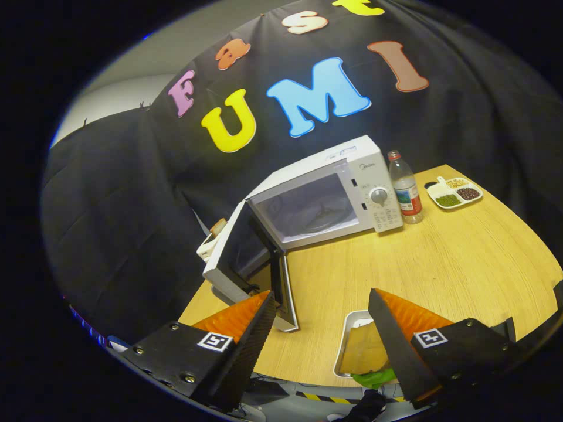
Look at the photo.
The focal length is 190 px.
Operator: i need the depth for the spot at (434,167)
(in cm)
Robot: 55.2 cm
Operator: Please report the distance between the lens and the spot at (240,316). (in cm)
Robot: 10.0 cm
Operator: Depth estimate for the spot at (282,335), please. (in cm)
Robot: 32.4 cm
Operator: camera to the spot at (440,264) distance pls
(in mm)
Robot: 255 mm
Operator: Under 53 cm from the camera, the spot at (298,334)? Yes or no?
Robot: yes
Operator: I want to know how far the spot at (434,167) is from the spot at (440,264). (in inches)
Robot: 20.6 in
